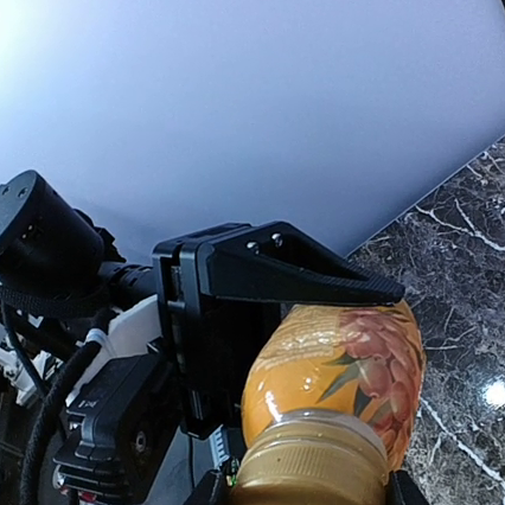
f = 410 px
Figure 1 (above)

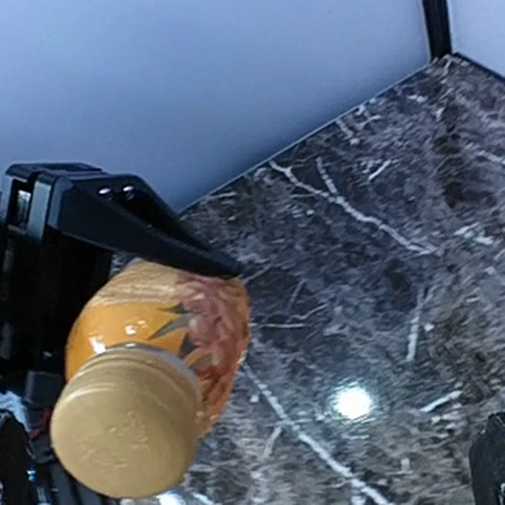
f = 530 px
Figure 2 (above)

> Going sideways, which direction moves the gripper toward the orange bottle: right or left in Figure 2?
left
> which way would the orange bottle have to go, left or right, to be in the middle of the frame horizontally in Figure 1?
left
